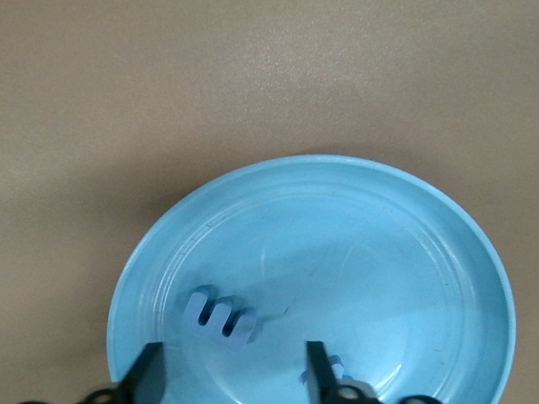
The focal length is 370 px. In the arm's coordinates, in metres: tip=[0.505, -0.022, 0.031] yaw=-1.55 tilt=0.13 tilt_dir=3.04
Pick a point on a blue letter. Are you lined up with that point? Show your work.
Blue letter: pixel (221, 318)
Spot straight below the gripper: (238, 326)
Gap right in the image ≈ -0.009 m
Gap up in the image ≈ 0.004 m
Image right, in the arm's axes = (cos(yaw), sin(yaw)) = (cos(-1.55), sin(-1.55)) = (0.021, -1.000)
Image up, in the arm's axes = (-sin(yaw), cos(yaw)) = (1.000, 0.021)
Move = gap right * image right + gap up * image up = -0.009 * (0.021, -1.000) + 0.004 * (1.000, 0.021) = (0.004, 0.009) m
Target = tip + move = (0.505, -0.022) + (0.004, 0.009) = (0.509, -0.013) m
Length of the move = sqrt(0.004^2 + 0.009^2) = 0.010 m
Lined up (within 0.02 m)? 0.010 < 0.02, so yes
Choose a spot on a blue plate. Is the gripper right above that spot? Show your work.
Blue plate: pixel (447, 232)
Spot straight below the gripper: (238, 326)
Gap right in the image ≈ 0.100 m
Gap up in the image ≈ 0.050 m
Image right, in the arm's axes = (cos(yaw), sin(yaw)) = (cos(-1.55), sin(-1.55)) = (0.021, -1.000)
Image up, in the arm's axes = (-sin(yaw), cos(yaw)) = (1.000, 0.021)
Move = gap right * image right + gap up * image up = 0.100 * (0.021, -1.000) + 0.050 * (1.000, 0.021) = (0.052, -0.099) m
Target = tip + move = (0.505, -0.022) + (0.052, -0.099) = (0.557, -0.121) m
Length of the move = sqrt(0.052^2 + (-0.099)^2) = 0.112 m
Lined up (within 0.02 m)? 0.112 >= 0.02, so no
